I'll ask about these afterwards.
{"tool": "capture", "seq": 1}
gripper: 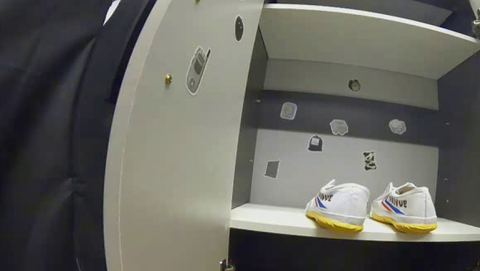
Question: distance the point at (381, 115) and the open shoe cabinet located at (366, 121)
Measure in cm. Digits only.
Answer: 5.3

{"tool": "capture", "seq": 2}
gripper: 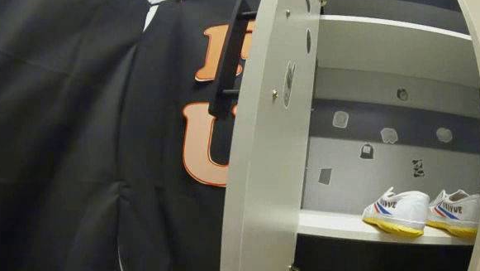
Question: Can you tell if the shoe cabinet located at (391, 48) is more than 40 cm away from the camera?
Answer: Yep.

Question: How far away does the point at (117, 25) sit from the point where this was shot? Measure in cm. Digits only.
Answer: 90.7

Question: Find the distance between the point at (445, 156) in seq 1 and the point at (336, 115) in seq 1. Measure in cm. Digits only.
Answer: 32.5

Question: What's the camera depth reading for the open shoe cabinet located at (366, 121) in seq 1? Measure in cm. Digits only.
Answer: 66.1

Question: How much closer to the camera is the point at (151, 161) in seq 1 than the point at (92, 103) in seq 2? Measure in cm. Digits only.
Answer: 64.4

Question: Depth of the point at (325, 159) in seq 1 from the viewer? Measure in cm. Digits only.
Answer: 66.4

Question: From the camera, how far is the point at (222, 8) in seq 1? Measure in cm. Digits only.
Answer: 29.5

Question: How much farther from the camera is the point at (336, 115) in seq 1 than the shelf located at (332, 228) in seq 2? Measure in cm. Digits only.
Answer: 29.9

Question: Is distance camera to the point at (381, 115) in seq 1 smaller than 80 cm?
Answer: Yep.

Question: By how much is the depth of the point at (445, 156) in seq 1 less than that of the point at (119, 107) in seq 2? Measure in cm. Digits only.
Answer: 42.0

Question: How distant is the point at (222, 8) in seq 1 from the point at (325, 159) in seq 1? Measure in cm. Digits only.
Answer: 51.1

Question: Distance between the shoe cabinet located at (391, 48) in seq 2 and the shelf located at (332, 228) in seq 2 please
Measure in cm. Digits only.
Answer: 54.5

